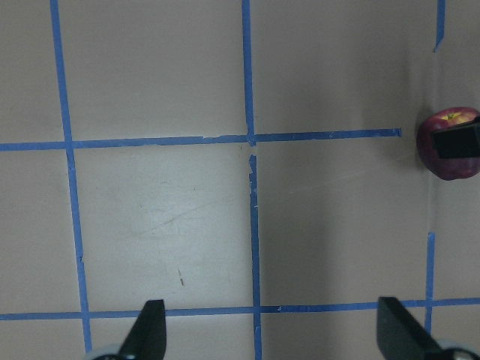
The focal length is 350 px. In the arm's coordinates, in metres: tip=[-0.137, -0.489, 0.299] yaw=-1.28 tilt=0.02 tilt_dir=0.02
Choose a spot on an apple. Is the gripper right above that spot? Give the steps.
Apple: pixel (448, 169)
Spot straight below the gripper: (251, 203)
Offset right in the picture ≈ 0.229 m
Offset up in the picture ≈ 0.044 m
Picture right, in the arm's axes = (cos(yaw), sin(yaw)) = (cos(-1.28), sin(-1.28)) = (0.287, -0.958)
Picture up, in the arm's axes = (-sin(yaw), cos(yaw)) = (0.958, 0.287)
Move = offset right × picture right + offset up × picture up = 0.229 × (0.287, -0.958) + 0.044 × (0.958, 0.287) = (0.108, -0.207) m
New position = tip + move = (-0.137, -0.489) + (0.108, -0.207) = (-0.029, -0.696) m
Length of the move = √(0.108² + (-0.207)²) = 0.233 m
Lined up (within 0.02 m)? 0.233 ≥ 0.02, so no
